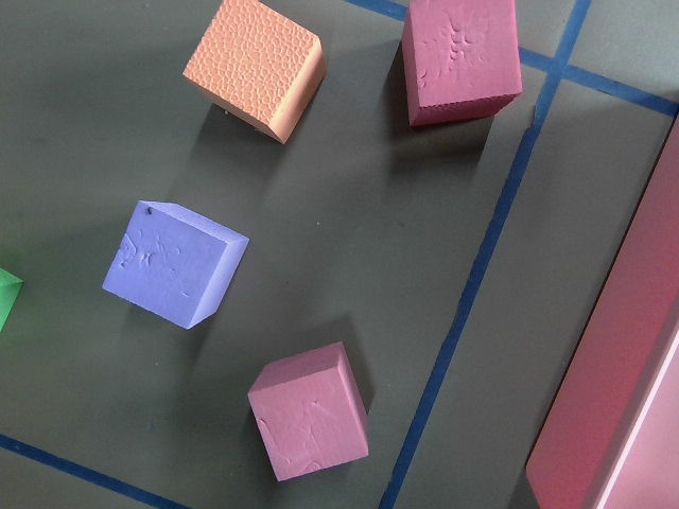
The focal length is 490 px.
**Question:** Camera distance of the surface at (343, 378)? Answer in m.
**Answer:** 0.301

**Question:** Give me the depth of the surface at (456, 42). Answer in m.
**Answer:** 0.286

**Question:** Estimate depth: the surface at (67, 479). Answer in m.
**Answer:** 0.372

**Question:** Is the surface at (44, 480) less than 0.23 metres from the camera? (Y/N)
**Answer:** N

